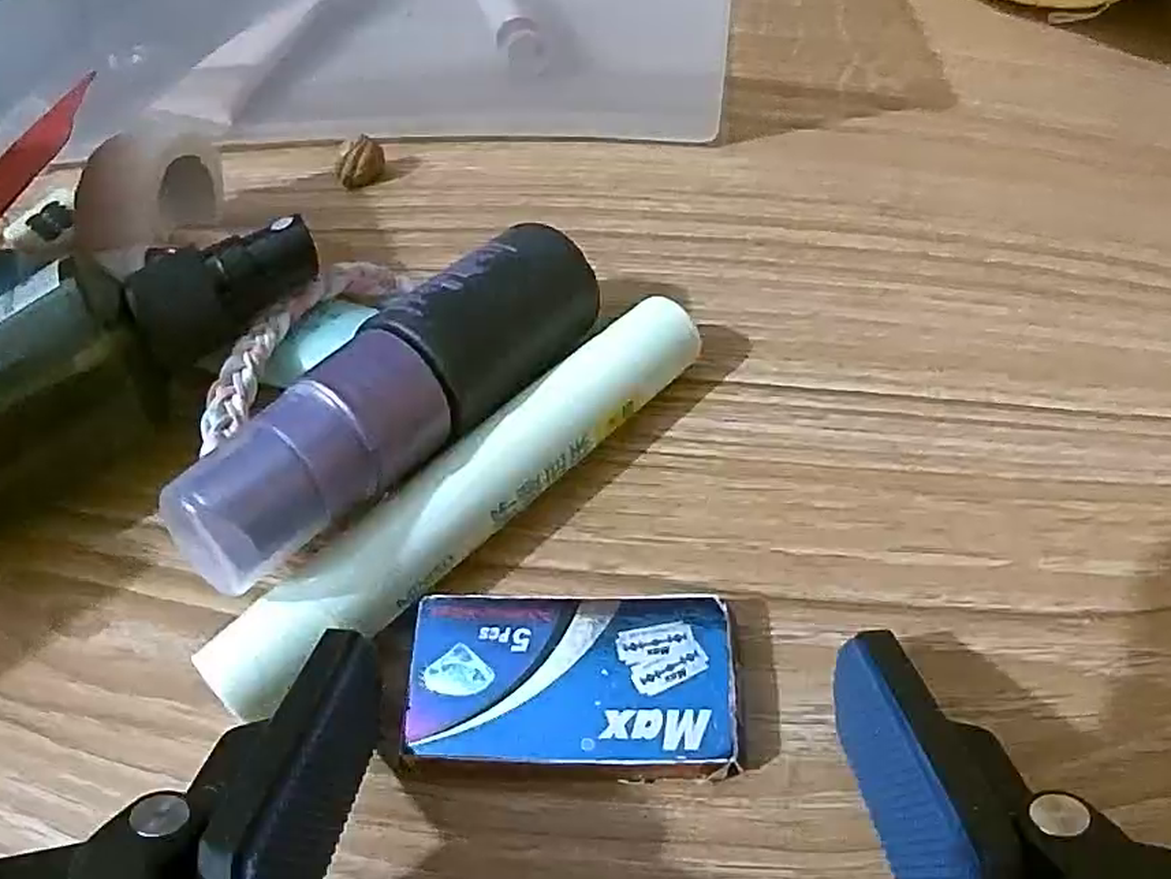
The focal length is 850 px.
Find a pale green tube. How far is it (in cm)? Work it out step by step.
Pixel: (401, 551)
Opposite edges: (423, 469), (481, 541)
Size in the image = √((481 - 423)² + (541 - 469)²) = 92 px
True size ≈ 1.5 cm
Distance from the camera = focal length × true size / size in the image = 850 × 1.5 / 92 = 13.9 cm
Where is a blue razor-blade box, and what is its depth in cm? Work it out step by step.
Pixel: (629, 686)
Opposite edges: (409, 684), (736, 686)
Size in the image = √((736 - 409)² + (686 - 684)²) = 327 px
True size ≈ 4.8 cm
Distance from the camera = focal length × true size / size in the image = 850 × 4.8 / 327 = 12.5 cm
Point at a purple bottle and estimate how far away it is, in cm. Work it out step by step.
Pixel: (492, 323)
Opposite edges: (341, 349), (424, 461)
Size in the image = √((424 - 341)² + (461 - 349)²) = 139 px
True size ≈ 2.2 cm
Distance from the camera = focal length × true size / size in the image = 850 × 2.2 / 139 = 13.5 cm
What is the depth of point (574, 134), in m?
0.23
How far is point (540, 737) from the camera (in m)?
0.11
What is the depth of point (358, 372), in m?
0.13
